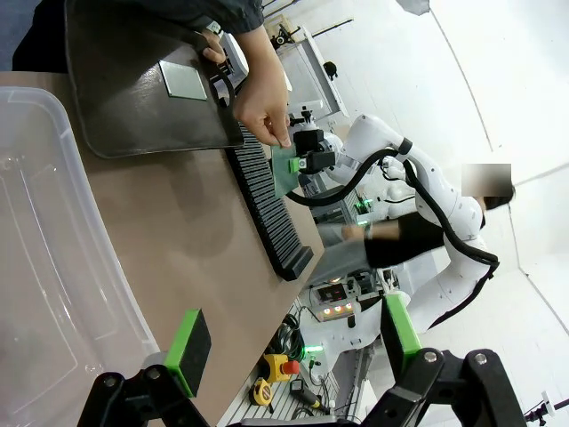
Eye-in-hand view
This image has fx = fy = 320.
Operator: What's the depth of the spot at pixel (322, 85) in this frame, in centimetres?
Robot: It's about 323.5 cm away.
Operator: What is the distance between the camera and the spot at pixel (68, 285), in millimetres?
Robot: Depth: 311 mm.
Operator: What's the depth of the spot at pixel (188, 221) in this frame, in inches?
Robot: Somewhere near 21.8 in.
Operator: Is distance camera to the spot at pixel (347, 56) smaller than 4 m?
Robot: yes
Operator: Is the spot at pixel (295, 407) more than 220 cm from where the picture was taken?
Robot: no
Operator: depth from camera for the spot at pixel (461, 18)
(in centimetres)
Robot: Around 275.9 cm.
